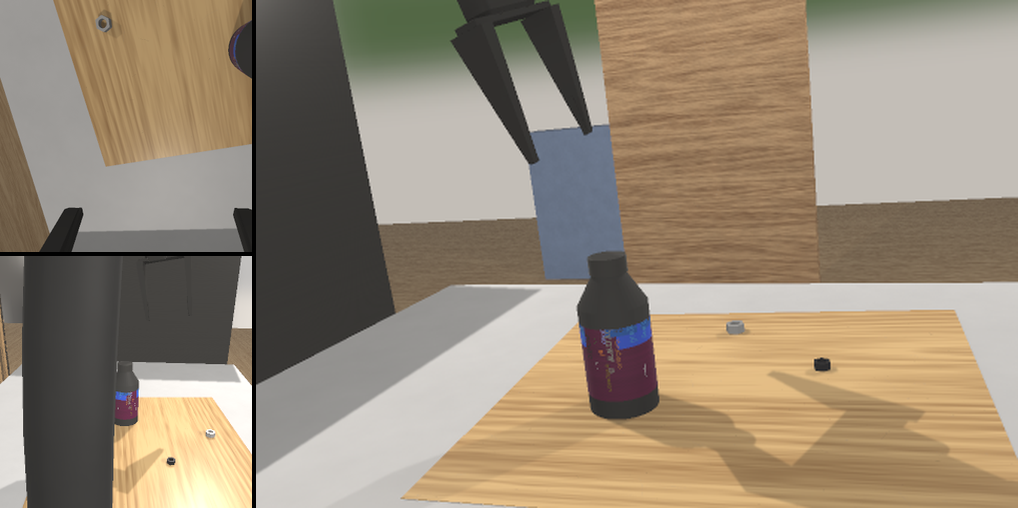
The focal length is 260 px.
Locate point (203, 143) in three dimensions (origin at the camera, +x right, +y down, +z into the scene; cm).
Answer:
(9.8, 2.3, 31.6)

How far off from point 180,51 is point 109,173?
0.633 ft

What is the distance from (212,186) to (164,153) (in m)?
0.078

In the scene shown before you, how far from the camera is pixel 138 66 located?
1.025ft

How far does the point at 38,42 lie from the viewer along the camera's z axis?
0.341 metres

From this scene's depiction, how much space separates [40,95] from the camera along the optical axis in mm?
364

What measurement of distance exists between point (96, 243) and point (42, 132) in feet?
0.627

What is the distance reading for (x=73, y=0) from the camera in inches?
12.30

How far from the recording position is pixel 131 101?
1.076 ft

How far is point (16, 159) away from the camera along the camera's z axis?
1.358m

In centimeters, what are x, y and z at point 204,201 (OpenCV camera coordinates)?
(10.7, 10.4, 34.0)

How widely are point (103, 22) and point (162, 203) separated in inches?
9.79

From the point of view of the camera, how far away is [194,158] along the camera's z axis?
1.070 ft

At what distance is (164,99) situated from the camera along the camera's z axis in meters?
0.314

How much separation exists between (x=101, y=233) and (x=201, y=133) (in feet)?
0.736

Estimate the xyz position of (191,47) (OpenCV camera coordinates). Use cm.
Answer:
(7.5, -9.1, 28.8)

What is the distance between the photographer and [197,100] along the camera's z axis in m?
0.303
